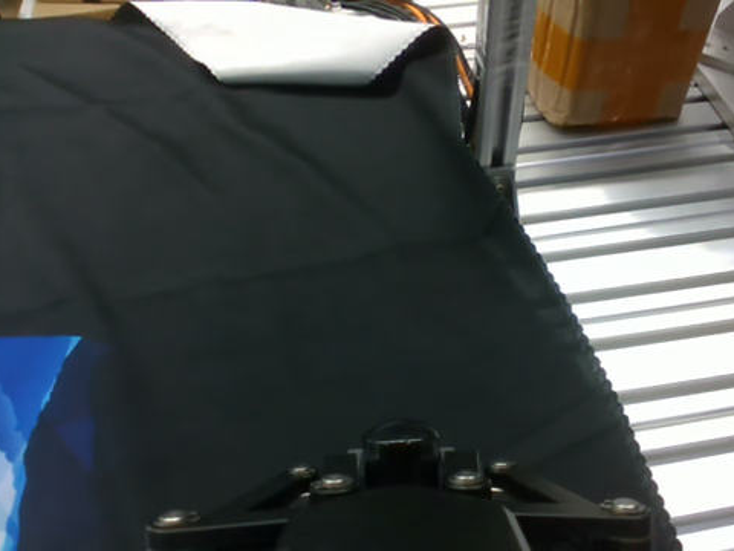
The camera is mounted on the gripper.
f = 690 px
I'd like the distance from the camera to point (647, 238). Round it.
20 inches
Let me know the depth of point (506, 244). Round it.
20 inches
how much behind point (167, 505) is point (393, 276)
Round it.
4 inches
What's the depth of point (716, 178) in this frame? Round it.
21 inches
